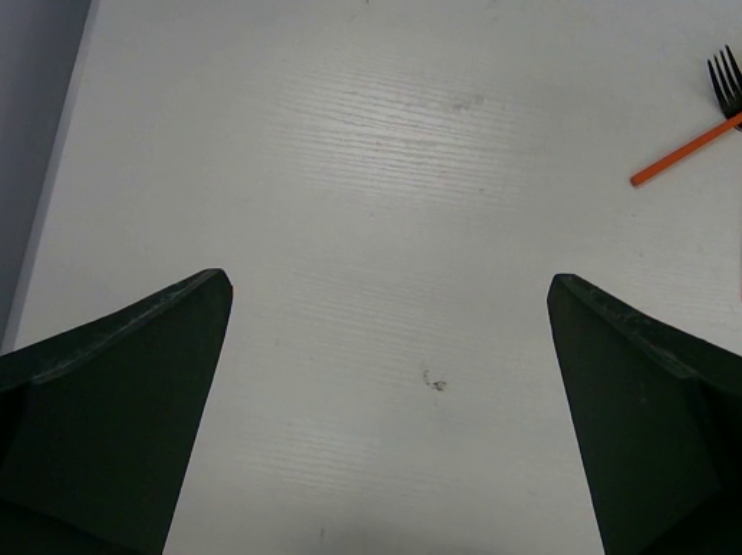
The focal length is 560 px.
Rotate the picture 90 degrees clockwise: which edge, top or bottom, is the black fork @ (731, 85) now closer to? bottom
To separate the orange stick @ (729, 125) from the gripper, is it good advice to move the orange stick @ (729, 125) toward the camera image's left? no
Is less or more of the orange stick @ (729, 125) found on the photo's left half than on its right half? less
